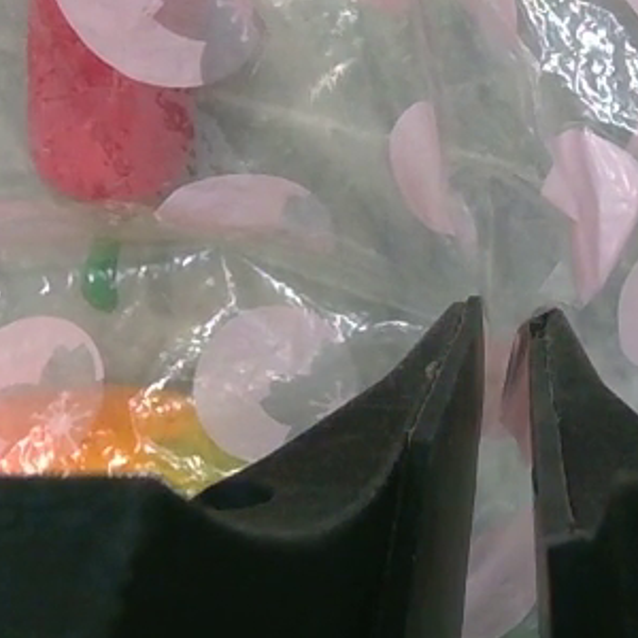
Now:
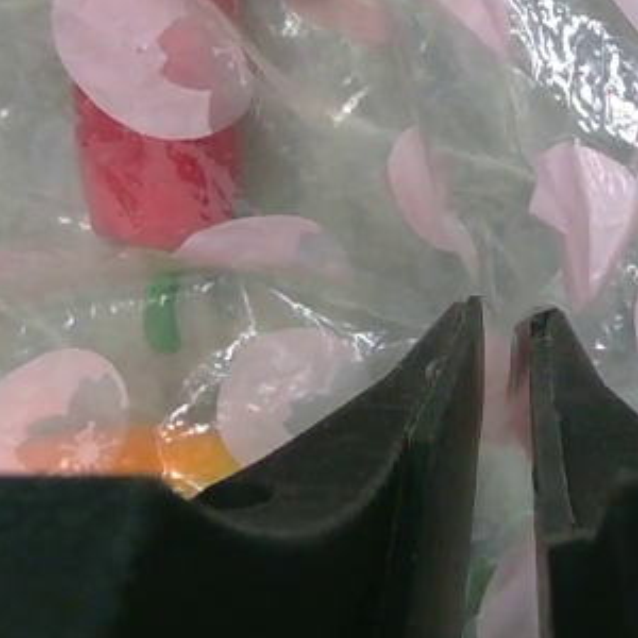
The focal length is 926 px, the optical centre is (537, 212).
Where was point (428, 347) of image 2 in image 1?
on the gripper
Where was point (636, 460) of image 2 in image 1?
on the gripper
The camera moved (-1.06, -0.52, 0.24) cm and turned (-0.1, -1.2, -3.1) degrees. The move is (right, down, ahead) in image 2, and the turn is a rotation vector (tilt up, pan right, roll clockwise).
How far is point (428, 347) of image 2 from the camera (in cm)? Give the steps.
Same point in image 1: it moves with the camera, so can't triangulate
Estimated depth ≈ 12.3 cm
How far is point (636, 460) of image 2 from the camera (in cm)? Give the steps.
Same point in image 1: it moves with the camera, so can't triangulate
Estimated depth ≈ 8.5 cm
